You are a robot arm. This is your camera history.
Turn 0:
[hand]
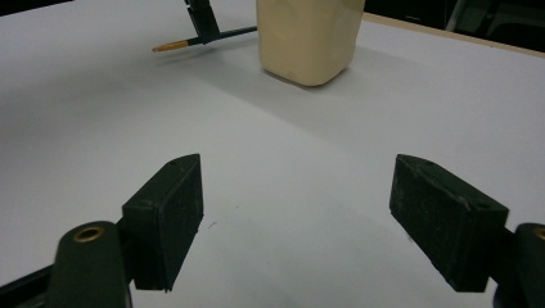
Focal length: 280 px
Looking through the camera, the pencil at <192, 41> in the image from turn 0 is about 31.8 cm away.
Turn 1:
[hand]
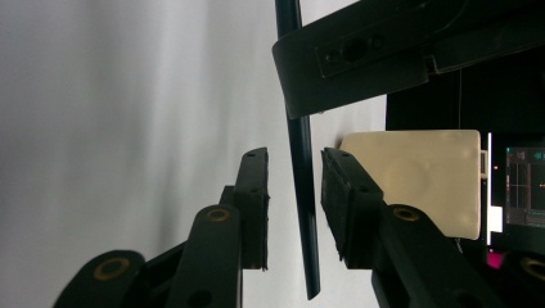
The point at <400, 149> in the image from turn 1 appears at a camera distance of 22.5 cm.
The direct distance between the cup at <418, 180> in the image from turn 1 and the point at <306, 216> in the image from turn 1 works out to 16.1 cm.
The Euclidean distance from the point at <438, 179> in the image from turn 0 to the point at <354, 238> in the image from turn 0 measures 9.4 cm.
